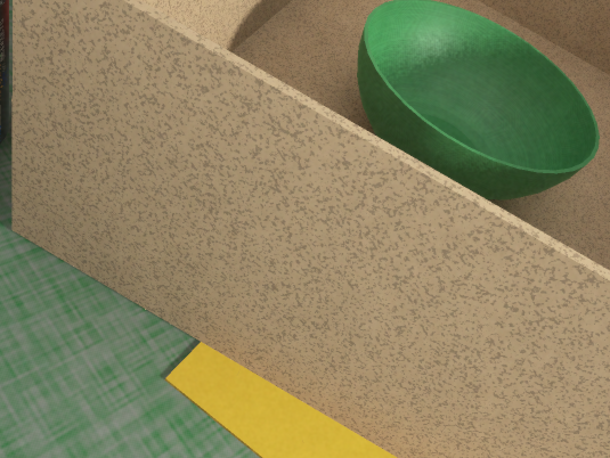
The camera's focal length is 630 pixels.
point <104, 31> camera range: 235mm
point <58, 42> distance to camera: 247mm
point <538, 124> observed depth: 529mm
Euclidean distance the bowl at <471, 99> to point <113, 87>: 386mm
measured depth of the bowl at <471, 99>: 557mm
